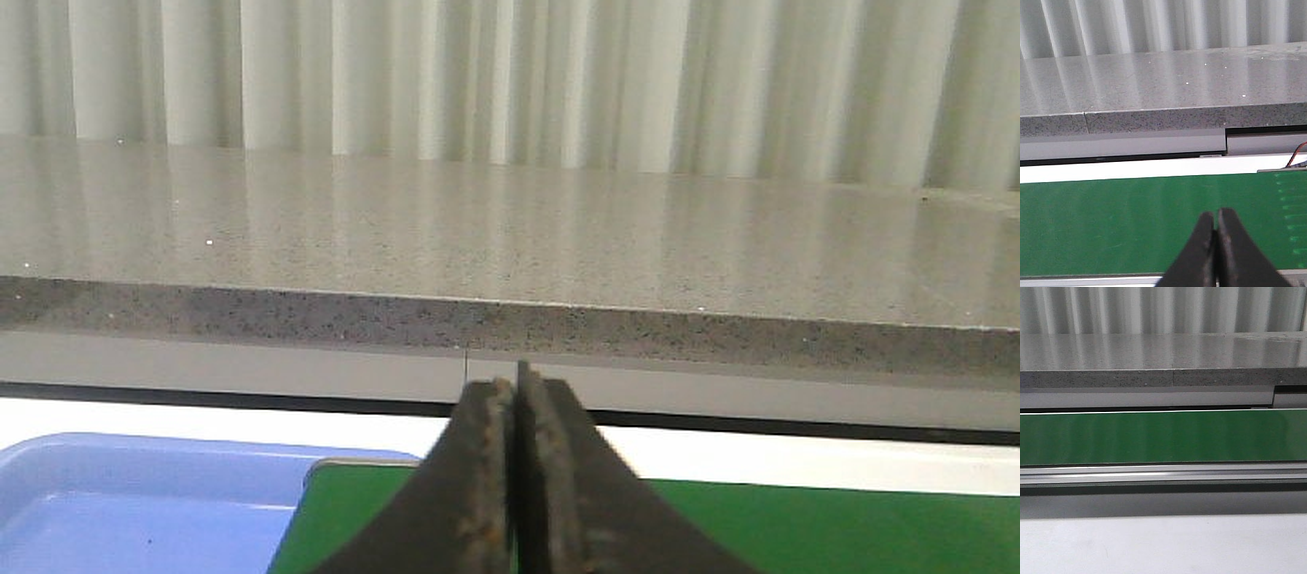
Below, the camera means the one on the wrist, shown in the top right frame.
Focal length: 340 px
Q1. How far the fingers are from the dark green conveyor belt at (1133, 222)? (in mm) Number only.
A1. 230

